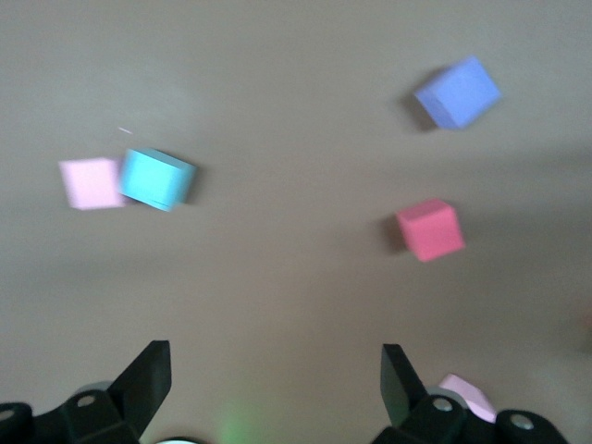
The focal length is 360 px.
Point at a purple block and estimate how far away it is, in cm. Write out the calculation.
Location: (91, 179)
Endpoints: (92, 158), (96, 208)
Size in pixels = √((96 − 92)² + (208 − 158)²) = 50 px
True size ≈ 6.6 cm
Depth = focal length × true size ÷ size in pixels = 360 × 6.6 ÷ 50 = 47.5 cm
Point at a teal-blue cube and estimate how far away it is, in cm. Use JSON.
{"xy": [157, 179], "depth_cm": 44.0}
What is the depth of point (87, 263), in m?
0.53
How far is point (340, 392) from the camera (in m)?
0.60
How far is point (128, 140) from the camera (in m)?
0.48
